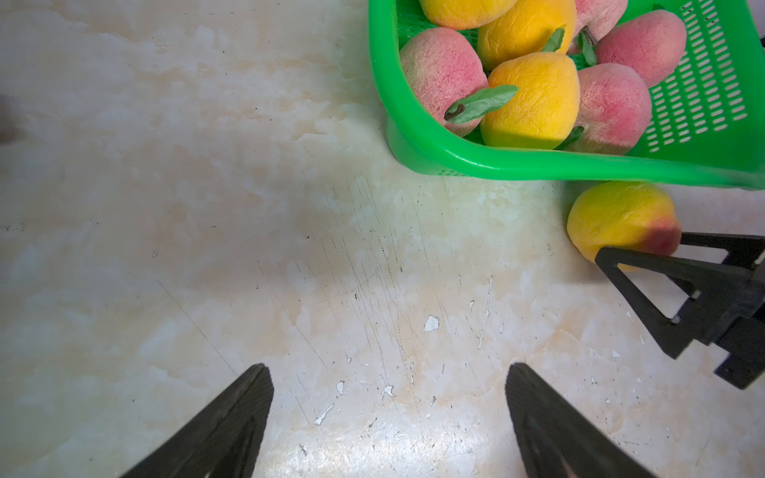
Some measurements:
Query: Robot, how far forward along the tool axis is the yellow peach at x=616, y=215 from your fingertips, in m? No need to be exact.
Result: 0.14
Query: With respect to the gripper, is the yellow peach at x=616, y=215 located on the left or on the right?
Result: right
